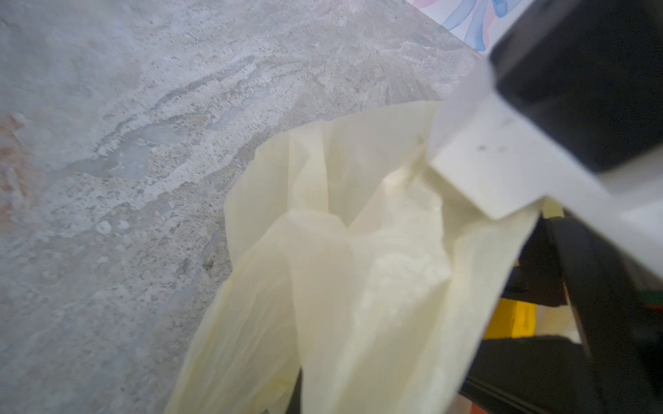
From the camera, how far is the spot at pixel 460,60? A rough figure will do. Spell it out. Thirty-nine centimetres.
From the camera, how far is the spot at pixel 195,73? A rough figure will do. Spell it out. Sixteen centimetres.
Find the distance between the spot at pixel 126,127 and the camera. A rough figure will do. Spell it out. Thirteen centimetres.
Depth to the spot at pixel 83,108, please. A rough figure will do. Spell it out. Thirteen centimetres.
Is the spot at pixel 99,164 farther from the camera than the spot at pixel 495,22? No.
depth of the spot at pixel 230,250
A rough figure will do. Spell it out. Thirteen centimetres.
